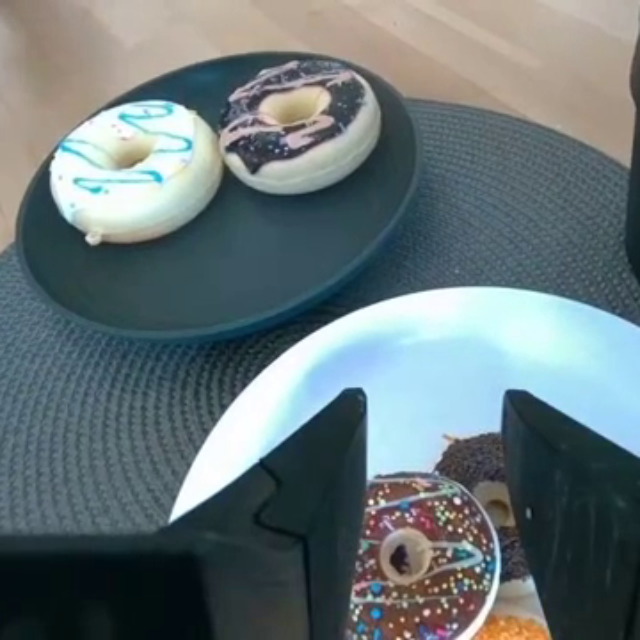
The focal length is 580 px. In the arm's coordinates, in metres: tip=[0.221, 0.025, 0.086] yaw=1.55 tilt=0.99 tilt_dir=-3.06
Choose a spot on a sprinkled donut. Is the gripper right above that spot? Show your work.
Sprinkled donut: pixel (418, 555)
Going straight down, the gripper lands at: (463, 510)
Gap right in the picture ≈ -0.013 m
Gap up in the picture ≈ -0.010 m
Picture right, in the arm's axes = (cos(yaw), sin(yaw)) = (cos(1.55), sin(1.55)) = (0.021, 1.000)
Picture up, in the arm's axes = (-sin(yaw), cos(yaw)) = (-1.000, 0.021)
Move = gap right × picture right + gap up × picture up = -0.013 × (0.021, 1.000) + (-0.010) × (-1.000, 0.021) = (0.010, -0.013) m
Target = tip + move = (0.221, 0.025) + (0.010, -0.013) = (0.231, 0.012) m
Length of the move = √(0.010² + (-0.013)²) = 0.016 m
Lined up (within 0.02 m)? 0.016 < 0.02, so yes
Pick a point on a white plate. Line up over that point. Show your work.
White plate: pixel (569, 363)
Going straight down, the gripper lands at: (463, 510)
Gap right in the picture ≈ 0.043 m
Gap up in the picture ≈ 0.066 m
Picture right, in the arm's axes = (cos(yaw), sin(yaw)) = (cos(1.55), sin(1.55)) = (0.021, 1.000)
Picture up, in the arm's axes = (-sin(yaw), cos(yaw)) = (-1.000, 0.021)
Move = gap right × picture right + gap up × picture up = 0.043 × (0.021, 1.000) + 0.066 × (-1.000, 0.021) = (-0.065, 0.044) m
Target = tip + move = (0.221, 0.025) + (-0.065, 0.044) = (0.156, 0.069) m
Length of the move = √((-0.065)² + 0.044²) = 0.078 m
Lined up before moving (within 0.02 m)? 0.078 ≥ 0.02, so no
